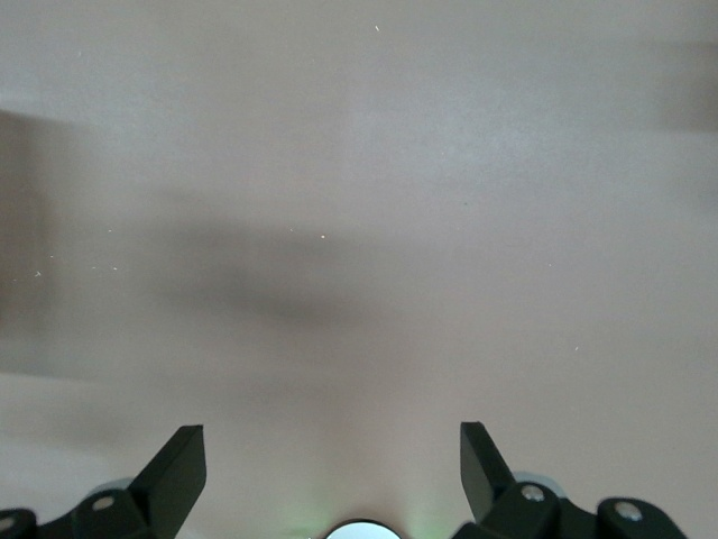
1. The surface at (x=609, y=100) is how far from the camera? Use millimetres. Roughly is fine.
Depth: 541 mm.
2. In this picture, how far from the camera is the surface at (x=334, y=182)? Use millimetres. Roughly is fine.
The camera is 586 mm from the surface at (x=334, y=182).
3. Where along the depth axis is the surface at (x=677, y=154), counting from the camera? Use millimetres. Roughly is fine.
Depth: 548 mm.
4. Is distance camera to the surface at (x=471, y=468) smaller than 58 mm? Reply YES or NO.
NO
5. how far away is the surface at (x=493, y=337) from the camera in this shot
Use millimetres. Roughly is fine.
Estimated at 617 mm.
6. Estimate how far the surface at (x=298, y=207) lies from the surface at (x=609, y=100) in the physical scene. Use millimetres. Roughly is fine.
It comes to 421 mm.
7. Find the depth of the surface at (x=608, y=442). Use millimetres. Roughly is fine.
Maybe 640 mm.
